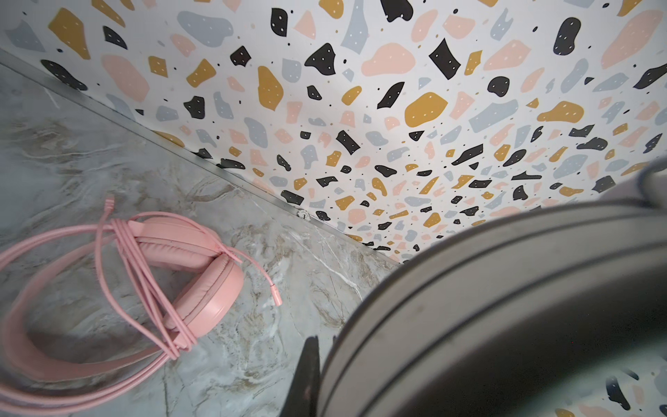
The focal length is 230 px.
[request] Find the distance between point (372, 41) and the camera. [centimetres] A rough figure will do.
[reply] Approximately 31 centimetres.
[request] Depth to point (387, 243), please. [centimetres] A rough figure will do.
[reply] Approximately 73 centimetres.
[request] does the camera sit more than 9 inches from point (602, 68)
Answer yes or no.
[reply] Yes.
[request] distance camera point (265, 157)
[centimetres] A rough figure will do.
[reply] Approximately 47 centimetres.
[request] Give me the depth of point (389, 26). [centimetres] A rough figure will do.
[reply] Approximately 30 centimetres.
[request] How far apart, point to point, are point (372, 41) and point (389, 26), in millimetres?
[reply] Approximately 25 millimetres.
